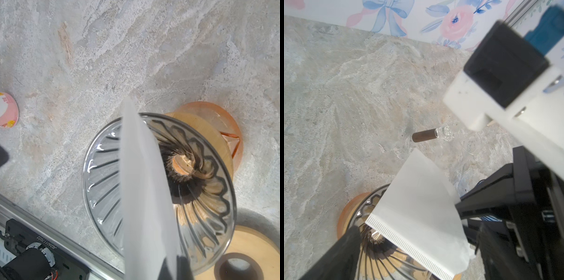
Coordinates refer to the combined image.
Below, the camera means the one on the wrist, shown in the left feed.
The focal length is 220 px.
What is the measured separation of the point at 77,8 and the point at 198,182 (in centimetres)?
28.6

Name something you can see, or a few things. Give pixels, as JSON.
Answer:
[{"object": "filter", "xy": [147, 202]}, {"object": "dripper", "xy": [203, 186]}]

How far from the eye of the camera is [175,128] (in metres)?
0.133

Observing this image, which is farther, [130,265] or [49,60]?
[49,60]

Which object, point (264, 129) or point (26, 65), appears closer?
point (264, 129)

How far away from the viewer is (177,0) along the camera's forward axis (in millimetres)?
260

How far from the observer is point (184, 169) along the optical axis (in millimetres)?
202

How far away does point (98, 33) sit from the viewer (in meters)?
0.318

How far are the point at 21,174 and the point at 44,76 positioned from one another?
0.181m

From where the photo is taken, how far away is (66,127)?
37.5cm

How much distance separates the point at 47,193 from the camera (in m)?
0.423

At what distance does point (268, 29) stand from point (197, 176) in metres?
0.174

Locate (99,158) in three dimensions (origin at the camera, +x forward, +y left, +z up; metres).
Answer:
(0.163, 0.027, -0.013)

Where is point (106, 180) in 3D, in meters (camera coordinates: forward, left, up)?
(0.170, 0.024, -0.029)

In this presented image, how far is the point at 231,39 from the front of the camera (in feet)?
0.782

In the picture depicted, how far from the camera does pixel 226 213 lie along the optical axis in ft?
0.409

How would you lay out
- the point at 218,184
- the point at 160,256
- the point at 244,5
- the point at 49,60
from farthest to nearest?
the point at 49,60 > the point at 244,5 > the point at 218,184 > the point at 160,256
